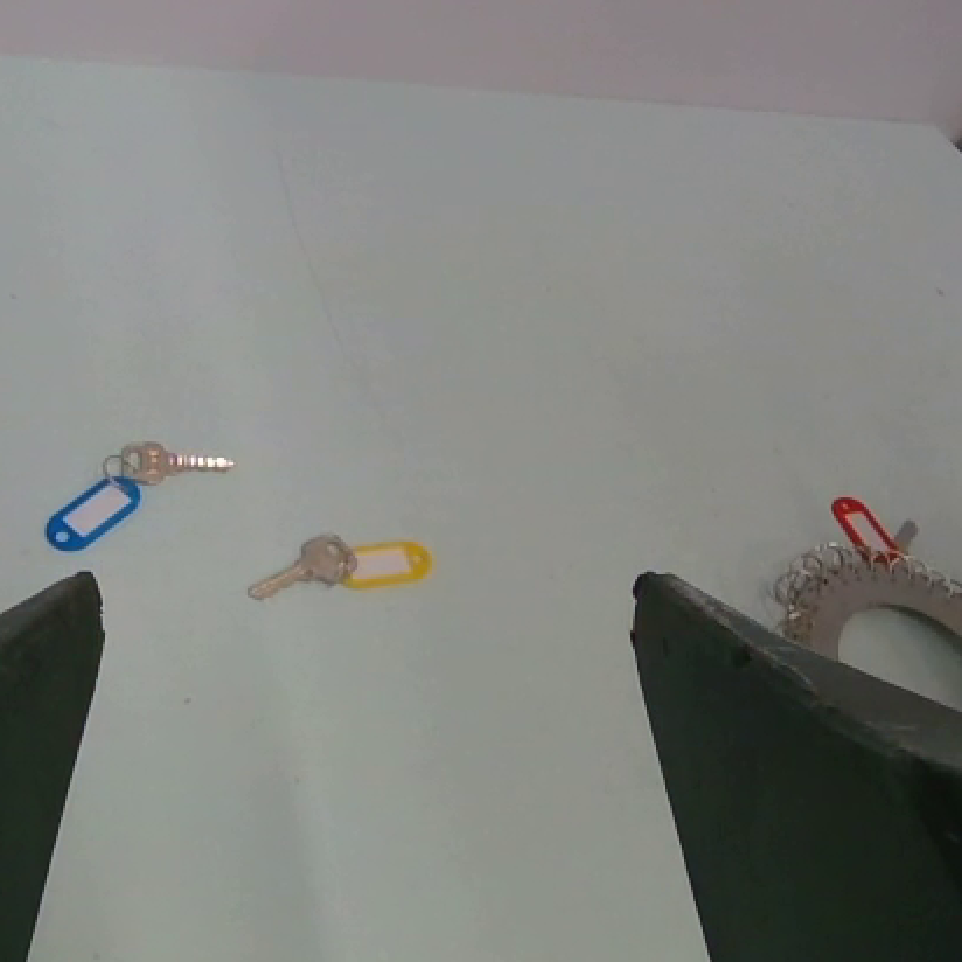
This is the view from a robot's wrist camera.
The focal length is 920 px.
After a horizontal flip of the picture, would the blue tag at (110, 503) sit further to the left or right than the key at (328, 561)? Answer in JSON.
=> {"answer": "right"}
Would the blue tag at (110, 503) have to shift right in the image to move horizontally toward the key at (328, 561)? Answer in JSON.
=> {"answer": "yes"}
